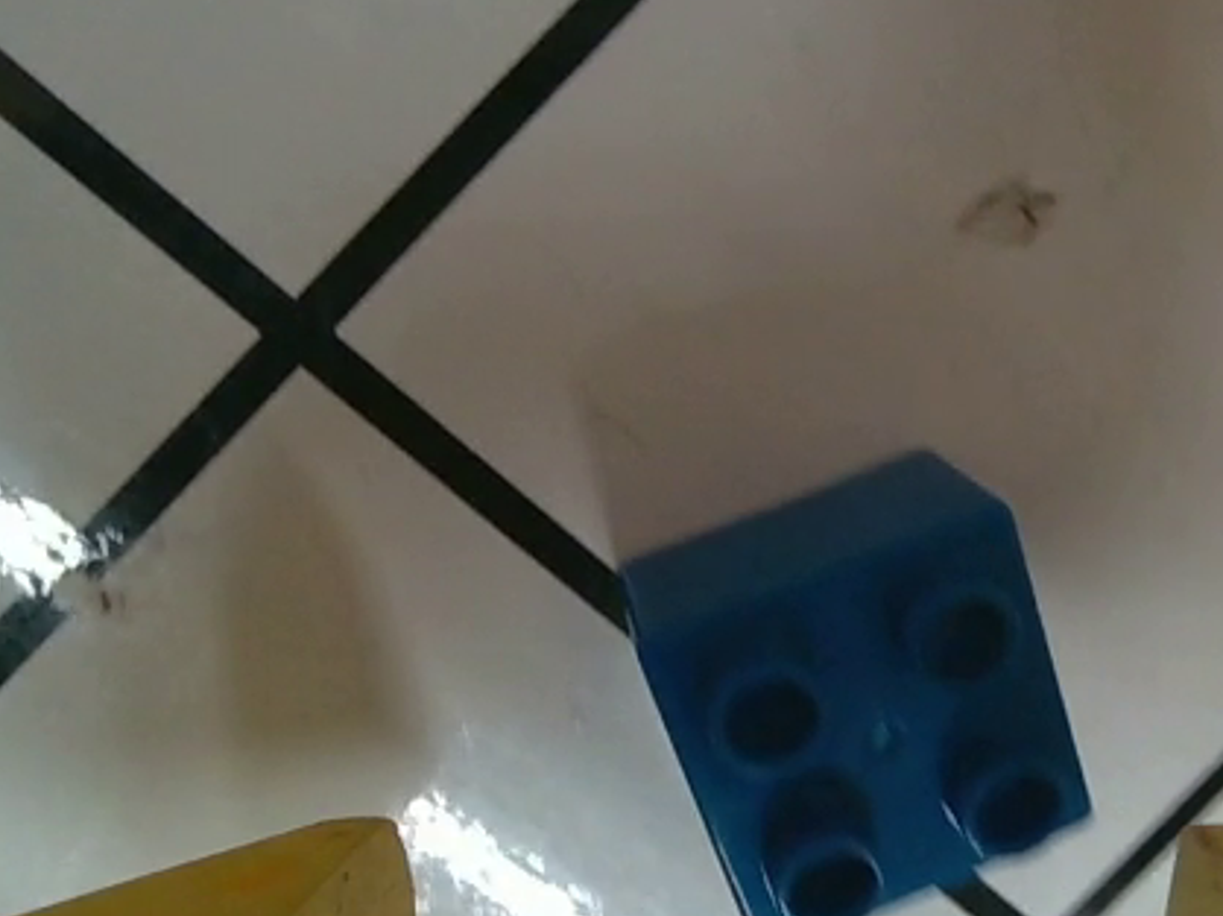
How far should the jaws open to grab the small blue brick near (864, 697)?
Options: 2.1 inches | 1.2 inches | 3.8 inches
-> 1.2 inches
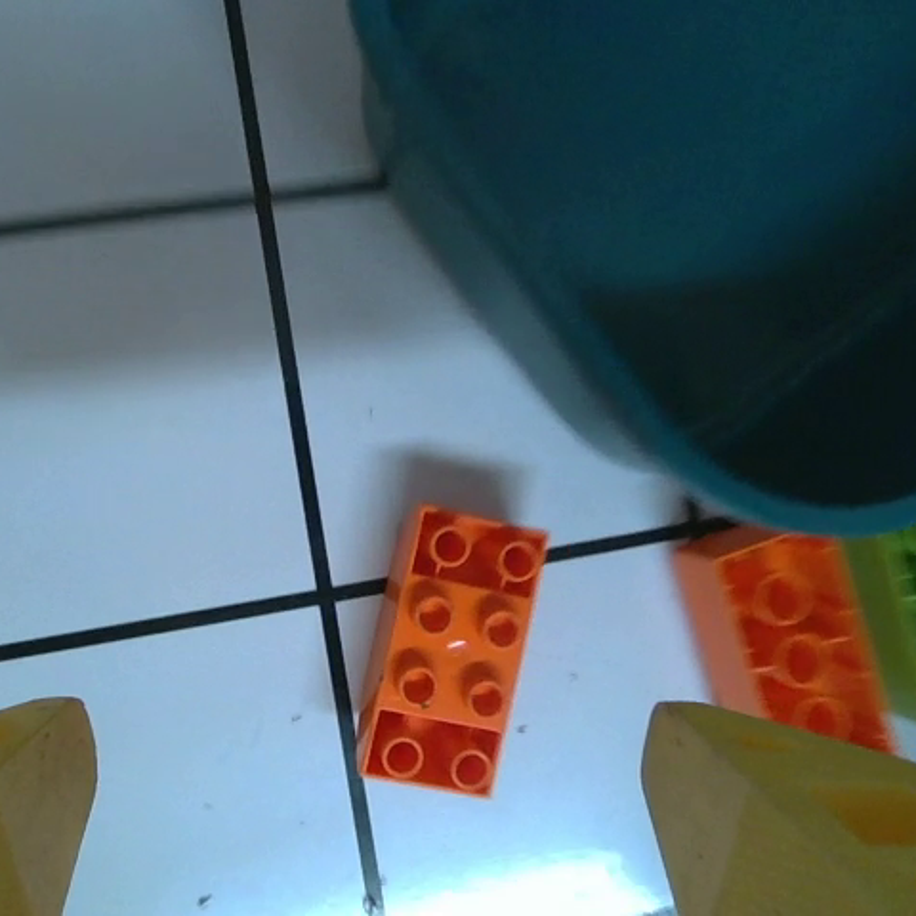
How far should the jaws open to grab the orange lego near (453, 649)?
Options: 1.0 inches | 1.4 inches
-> 1.4 inches
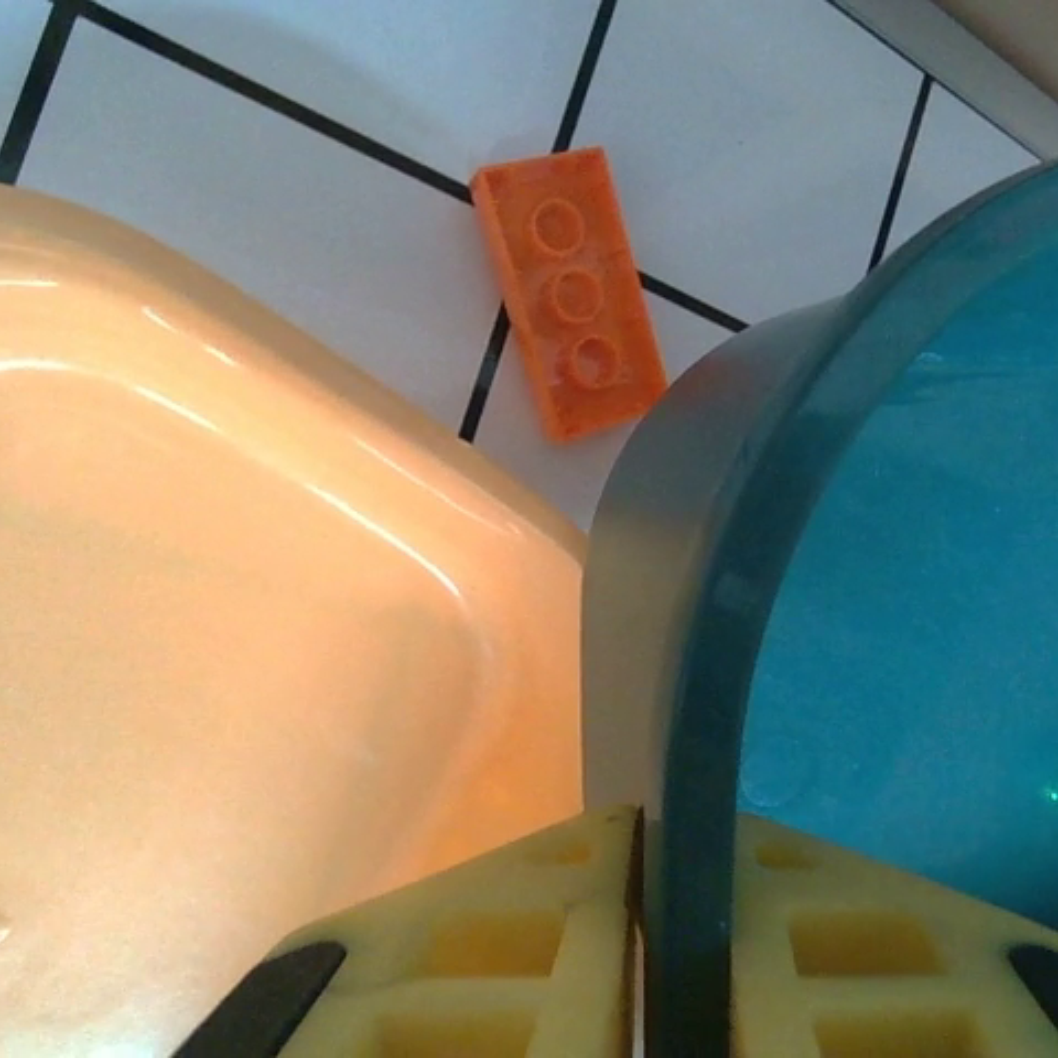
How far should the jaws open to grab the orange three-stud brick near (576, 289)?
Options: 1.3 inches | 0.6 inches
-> 1.3 inches
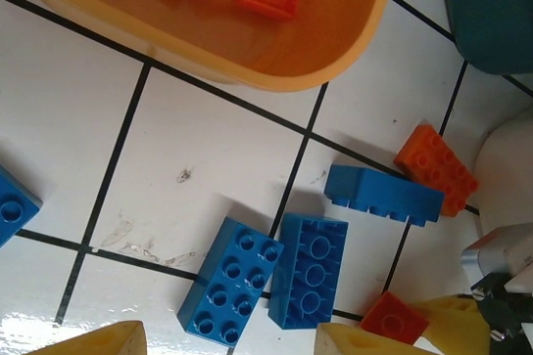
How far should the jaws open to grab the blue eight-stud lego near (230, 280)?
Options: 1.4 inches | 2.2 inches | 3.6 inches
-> 1.4 inches
